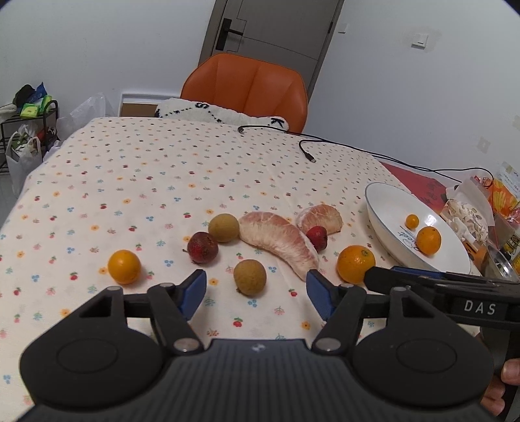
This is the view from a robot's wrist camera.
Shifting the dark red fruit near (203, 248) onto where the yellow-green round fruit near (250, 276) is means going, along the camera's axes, 0.037 metres to the right, 0.019 metres down and 0.009 metres back.
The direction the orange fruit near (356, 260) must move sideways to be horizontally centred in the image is left.
